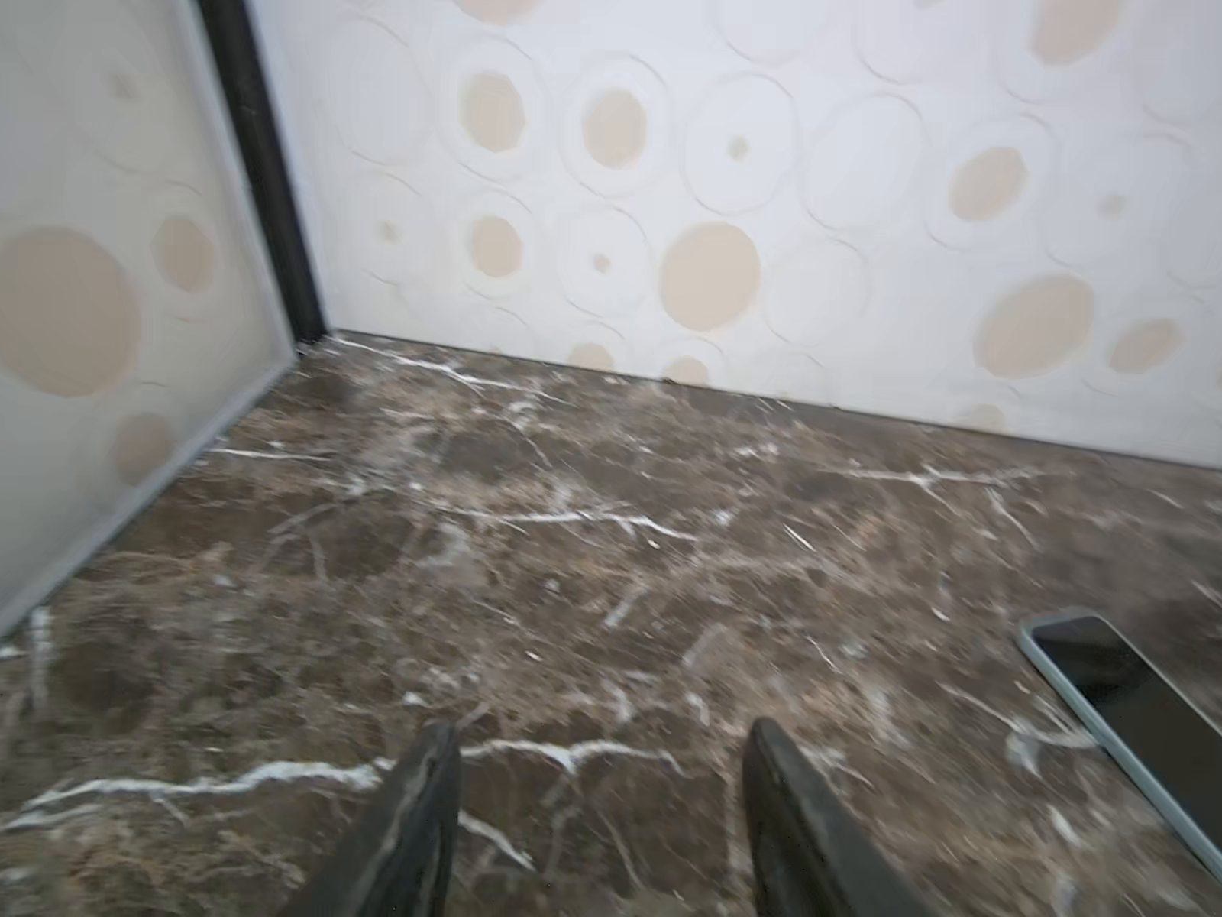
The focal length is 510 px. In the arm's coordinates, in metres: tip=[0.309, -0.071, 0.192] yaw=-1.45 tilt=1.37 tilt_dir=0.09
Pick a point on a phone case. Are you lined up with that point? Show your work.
Phone case: pixel (1197, 842)
Going straight down, the gripper lands: below the image
Error right in the image: about 0.341 m
Error up in the image: about 0.047 m
Image right, in the arm's axes = (cos(yaw), sin(yaw)) = (cos(-1.45), sin(-1.45)) = (0.121, -0.993)
Image up, in the arm's axes = (-sin(yaw), cos(yaw)) = (0.993, 0.121)
Move = error right * image right + error up * image up = 0.341 * (0.121, -0.993) + 0.047 * (0.993, 0.121) = (0.088, -0.333) m
Goal = tip + move = (0.309, -0.071) + (0.088, -0.333) = (0.397, -0.404) m
Length of the move = sqrt(0.088^2 + (-0.333)^2) = 0.344 m
Lined up (within 0.02 m)? 0.344 >= 0.02, so no
